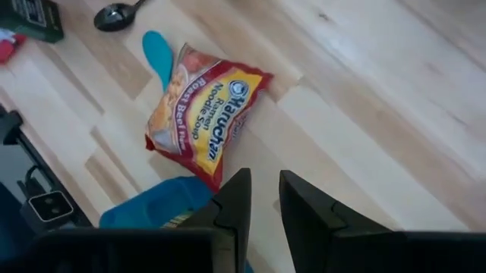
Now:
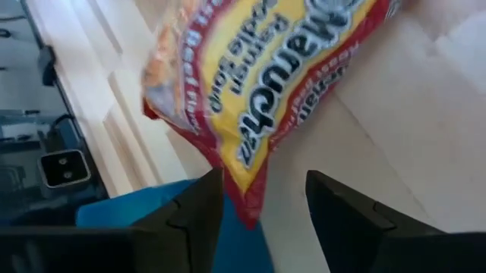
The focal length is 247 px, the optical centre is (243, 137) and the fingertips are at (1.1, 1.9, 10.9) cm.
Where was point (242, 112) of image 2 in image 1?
[209, 137]
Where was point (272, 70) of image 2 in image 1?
[220, 119]
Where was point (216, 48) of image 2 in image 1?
[194, 112]
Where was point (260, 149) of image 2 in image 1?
[219, 150]
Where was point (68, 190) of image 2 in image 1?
[55, 224]
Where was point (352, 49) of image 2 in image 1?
[248, 109]
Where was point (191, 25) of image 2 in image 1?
[179, 102]
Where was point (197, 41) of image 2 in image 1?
[183, 109]
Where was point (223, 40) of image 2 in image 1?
[197, 108]
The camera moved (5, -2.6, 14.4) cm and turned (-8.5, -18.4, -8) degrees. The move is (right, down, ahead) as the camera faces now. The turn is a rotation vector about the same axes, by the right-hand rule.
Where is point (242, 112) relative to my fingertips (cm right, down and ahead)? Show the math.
Match in image 1: (209, 137)
Lens distortion: small
Without the rotation = (209, 137) rotated by (8.5, 18.4, 8) degrees = (292, 101)
Disparity in x = 292 - 242 = 50 px
Pixels from centre = 292 - 243 = 49 px
Depth = (focal length * move right - pixels from centre * move ahead) / disparity = (247 * 5 - 49 * 14.4) / 50 = (1235 - 705.6) / 50 = 529.4 / 50 = 10.6 cm
Right of the camera = (x - centre x) * depth / focal length = (242 - 243) * 10.6 / 247 = 0.0 cm
Down from the camera = (y - centre y) * depth / focal length = (112 - 137) * 10.6 / 247 = -1.1 cm
Offset = (right, down, depth) - fingertips = (0.0, -1.1, 10.6) - (1.1, 1.9, 10.9) = (-1.1, -3.0, -0.3) cm
Would the fingertips close on that exact spot? no
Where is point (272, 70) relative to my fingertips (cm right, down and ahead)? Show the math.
Match in image 1: (220, 119)
Lens distortion: small
Without the rotation = (220, 119) rotated by (8.5, 18.4, 8) degrees = (306, 83)
Disparity in x = 306 - 272 = 34 px
Pixels from centre = 306 - 243 = 63 px
Depth = (focal length * move right - pixels from centre * move ahead) / disparity = (247 * 5 - 63 * 14.4) / 34 = (1235 - 907.2) / 34 = 327.8 / 34 = 9.6 cm
Right of the camera = (x - centre x) * depth / focal length = (272 - 243) * 9.6 / 247 = 1.1 cm
Down from the camera = (y - centre y) * depth / focal length = (70 - 137) * 9.6 / 247 = -2.6 cm
Offset = (right, down, depth) - fingertips = (1.1, -2.6, 9.6) - (1.1, 1.9, 10.9) = (0.0, -4.5, -1.3) cm
Would the fingertips close on that exact spot? no
